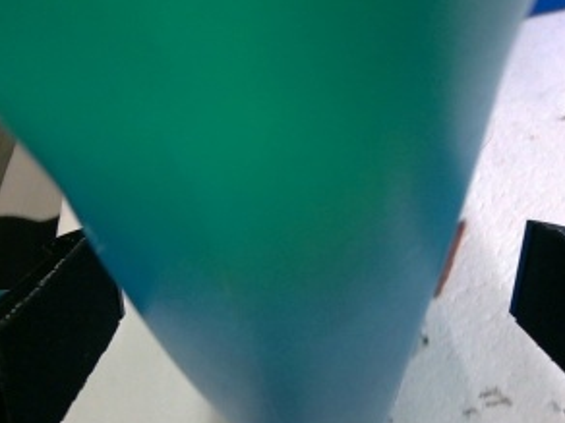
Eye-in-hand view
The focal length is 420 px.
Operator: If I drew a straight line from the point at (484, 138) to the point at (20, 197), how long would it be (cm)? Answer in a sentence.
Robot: The estimated distance from the point at (20, 197) to the point at (484, 138) is 123.2 cm.
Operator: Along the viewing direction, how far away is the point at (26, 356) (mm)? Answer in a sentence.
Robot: The point at (26, 356) is at a depth of 64 mm.
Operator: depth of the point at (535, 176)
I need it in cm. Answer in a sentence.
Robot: The point at (535, 176) has a depth from the camera of 18.9 cm.
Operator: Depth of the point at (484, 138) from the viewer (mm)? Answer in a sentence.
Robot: The point at (484, 138) has a depth from the camera of 205 mm.
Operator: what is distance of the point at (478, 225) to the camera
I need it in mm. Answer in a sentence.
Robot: In camera coordinates, the point at (478, 225) has a depth of 178 mm.
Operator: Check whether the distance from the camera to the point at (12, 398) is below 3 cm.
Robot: No.
